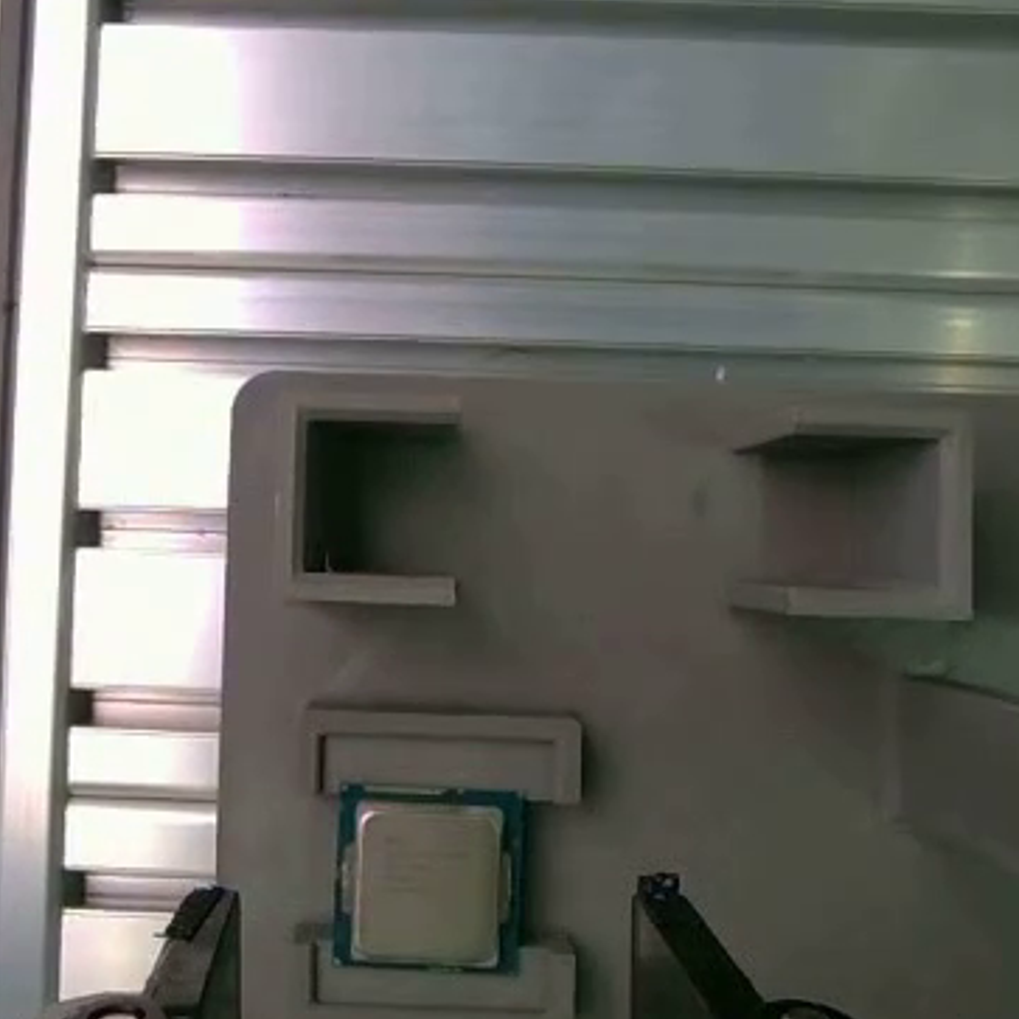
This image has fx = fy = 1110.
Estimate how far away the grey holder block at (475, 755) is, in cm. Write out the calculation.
Physical size: about 5.6 cm
Endpoints: (308, 748), (580, 761)
Size in the image = sqrt((580 - 308)^2 + (761 - 748)^2) = 272 px
Depth = focal length * physical size / size in the image = 1110 * 5.6 / 272 = 22.9 cm
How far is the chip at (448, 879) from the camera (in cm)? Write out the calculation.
Physical size: about 3.7 cm
Endpoints: (337, 876), (519, 881)
Size in the image = sqrt((519 - 337)^2 + (881 - 876)^2) = 182 px
Depth = focal length * physical size / size in the image = 1110 * 3.7 / 182 = 22.6 cm
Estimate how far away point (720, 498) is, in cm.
24.0
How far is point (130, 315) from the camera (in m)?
0.251
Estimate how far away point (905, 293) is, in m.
0.248
